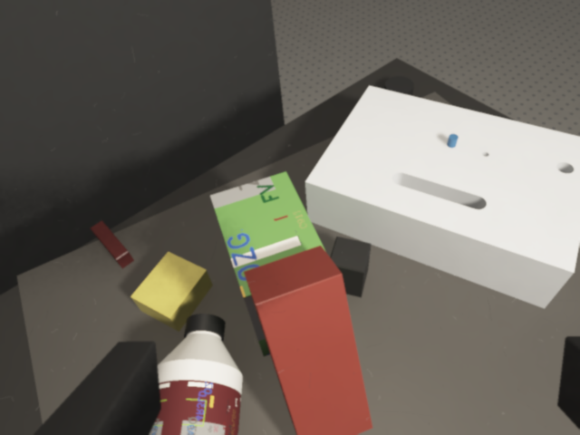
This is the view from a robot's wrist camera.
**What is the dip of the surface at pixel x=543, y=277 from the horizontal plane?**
about 90°

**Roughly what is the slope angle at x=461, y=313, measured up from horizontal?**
about 0°

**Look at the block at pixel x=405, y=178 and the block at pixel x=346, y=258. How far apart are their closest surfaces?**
about 2.7 centimeters

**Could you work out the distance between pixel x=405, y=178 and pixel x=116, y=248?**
about 27.2 centimeters

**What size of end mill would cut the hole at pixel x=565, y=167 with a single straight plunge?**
about 1.4 centimeters

